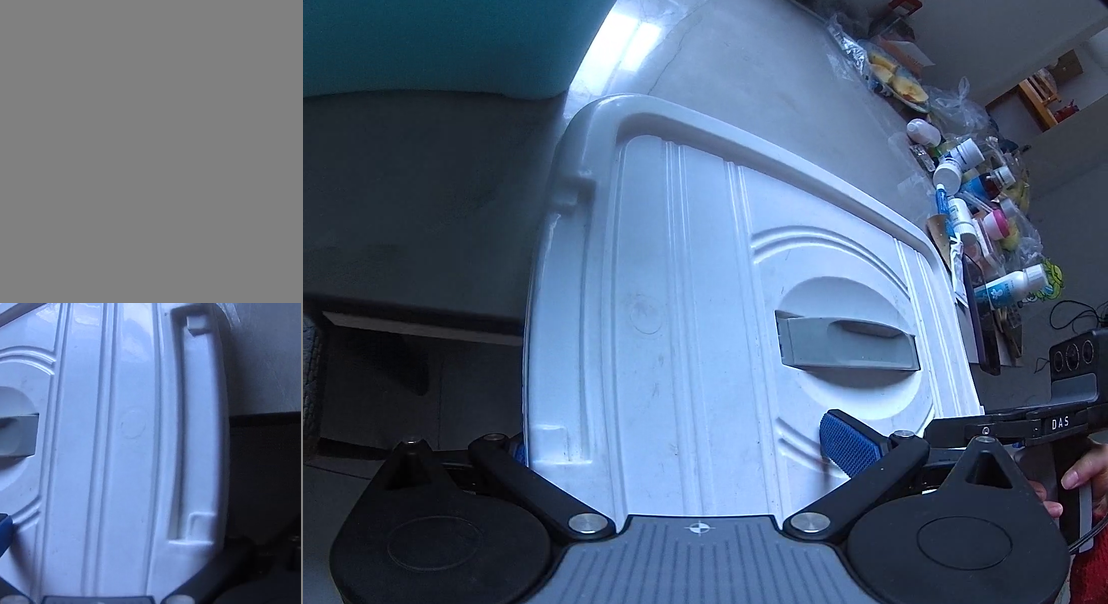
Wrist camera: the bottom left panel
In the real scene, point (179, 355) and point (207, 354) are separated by 11 millimetres, point to point.
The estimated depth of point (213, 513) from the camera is 87 millimetres.
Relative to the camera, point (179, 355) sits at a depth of 102 millimetres.
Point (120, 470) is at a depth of 108 millimetres.
